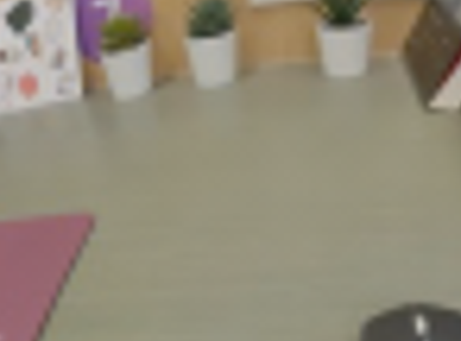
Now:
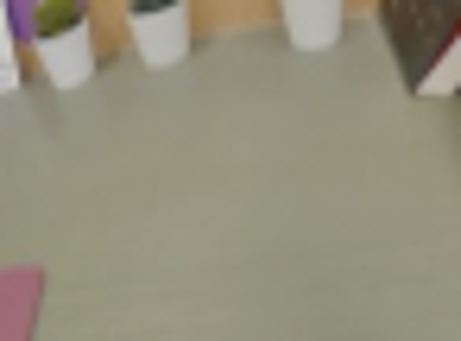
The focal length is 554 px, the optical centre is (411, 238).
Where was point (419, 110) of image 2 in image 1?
[432, 122]
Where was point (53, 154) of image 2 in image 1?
[111, 143]
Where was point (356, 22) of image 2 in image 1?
[383, 59]
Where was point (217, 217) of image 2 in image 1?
[251, 185]
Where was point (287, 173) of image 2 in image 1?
[313, 158]
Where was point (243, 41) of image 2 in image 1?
[283, 71]
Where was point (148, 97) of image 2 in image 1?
[198, 107]
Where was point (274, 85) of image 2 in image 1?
[308, 101]
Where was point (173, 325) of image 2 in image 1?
[203, 253]
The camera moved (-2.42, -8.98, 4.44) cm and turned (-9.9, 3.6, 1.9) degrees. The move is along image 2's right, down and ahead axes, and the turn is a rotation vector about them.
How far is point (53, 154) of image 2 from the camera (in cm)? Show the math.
In image 1: (111, 143)
Lens distortion: too large to triangulate
Depth ≈ 38.4 cm
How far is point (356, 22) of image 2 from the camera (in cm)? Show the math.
In image 1: (383, 59)
Lens distortion: too large to triangulate
Depth ≈ 52.9 cm
